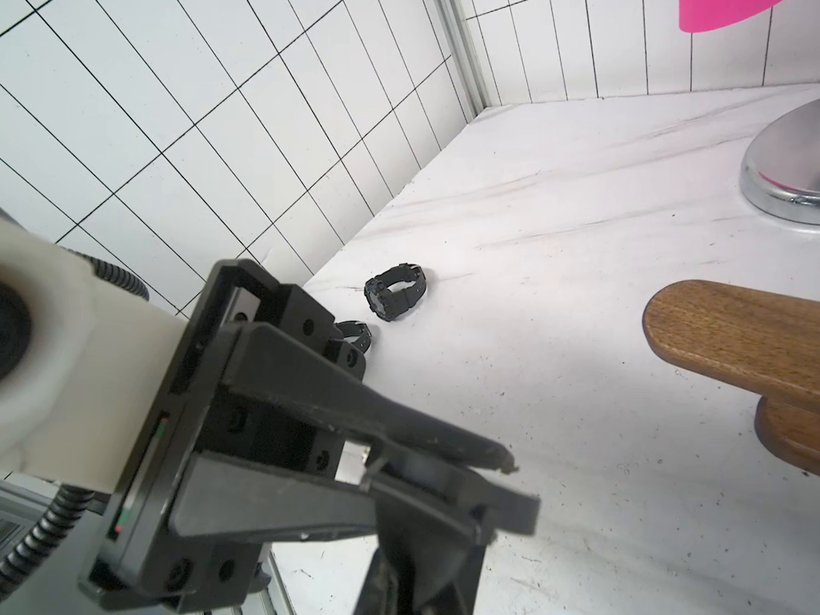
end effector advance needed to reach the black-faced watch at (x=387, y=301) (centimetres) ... 39.4
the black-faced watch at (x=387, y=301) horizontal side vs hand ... left
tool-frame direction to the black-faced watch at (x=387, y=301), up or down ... down
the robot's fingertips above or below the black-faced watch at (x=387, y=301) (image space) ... below
